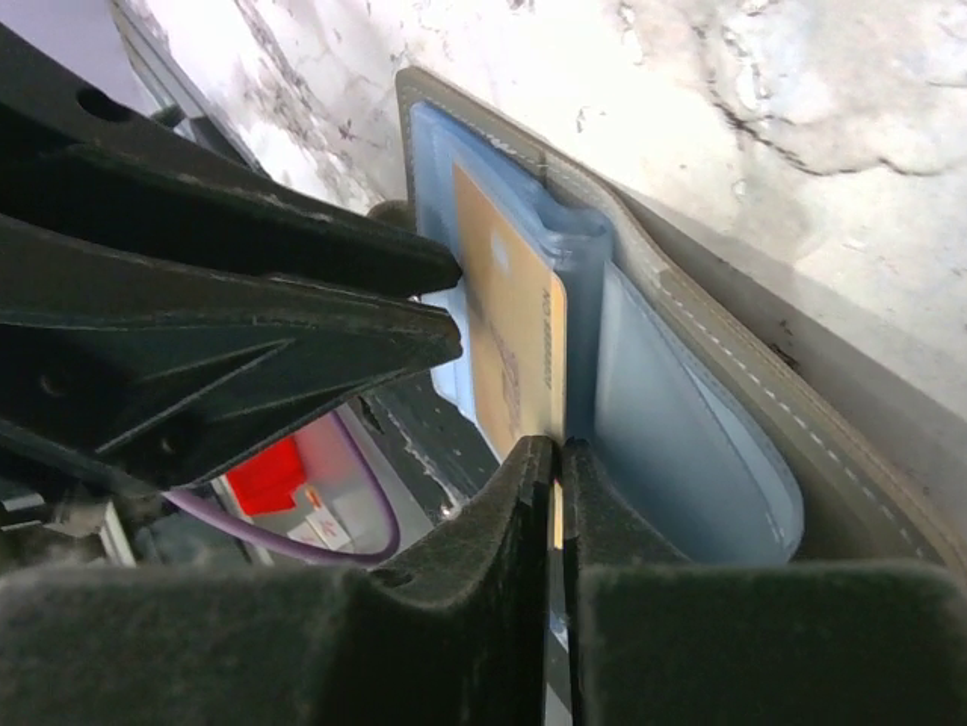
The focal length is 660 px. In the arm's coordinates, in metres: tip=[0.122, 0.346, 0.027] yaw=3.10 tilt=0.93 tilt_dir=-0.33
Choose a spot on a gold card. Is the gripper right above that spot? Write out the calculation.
Gold card: at (509, 279)
Going straight down, the gripper lands at: (607, 424)
Error right in the picture: about -0.017 m
Error up in the picture: about 0.036 m
Picture right, in the arm's axes = (cos(yaw), sin(yaw)) = (cos(3.10), sin(3.10)) = (-0.999, 0.042)
Picture up, in the arm's axes = (-sin(yaw), cos(yaw)) = (-0.042, -0.999)
Move = error right * picture right + error up * picture up = -0.017 * (-0.999, 0.042) + 0.036 * (-0.042, -0.999) = (0.015, -0.037) m
Target = tip + move = (0.122, 0.346) + (0.015, -0.037) = (0.137, 0.309) m
Length of the move = sqrt(0.015^2 + (-0.037)^2) = 0.040 m
Lined up (within 0.02 m)? 0.040 >= 0.02, so no
